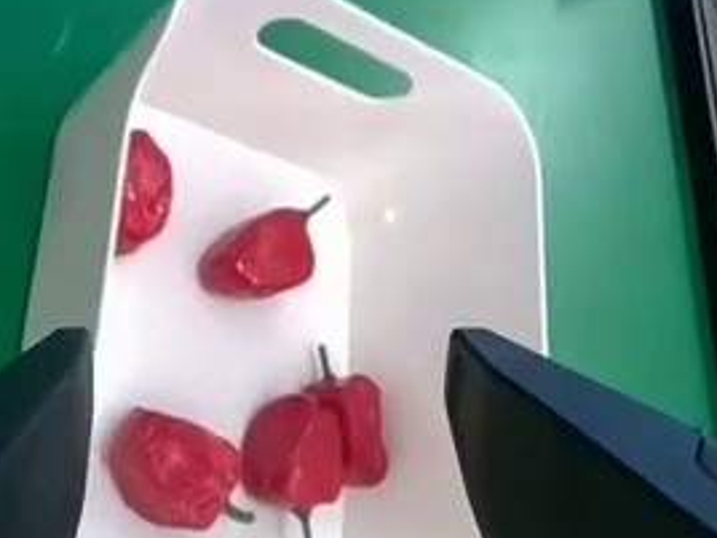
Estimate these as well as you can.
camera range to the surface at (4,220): 0.243 m
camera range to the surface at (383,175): 0.314 m
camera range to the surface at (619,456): 0.078 m
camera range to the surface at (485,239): 0.287 m
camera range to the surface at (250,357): 0.292 m
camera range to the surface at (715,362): 0.531 m
